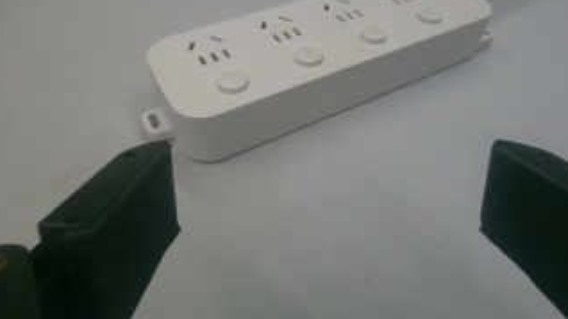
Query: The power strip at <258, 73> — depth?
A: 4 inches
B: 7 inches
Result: B
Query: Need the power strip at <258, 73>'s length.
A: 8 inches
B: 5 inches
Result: A
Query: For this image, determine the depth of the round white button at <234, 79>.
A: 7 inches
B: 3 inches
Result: A
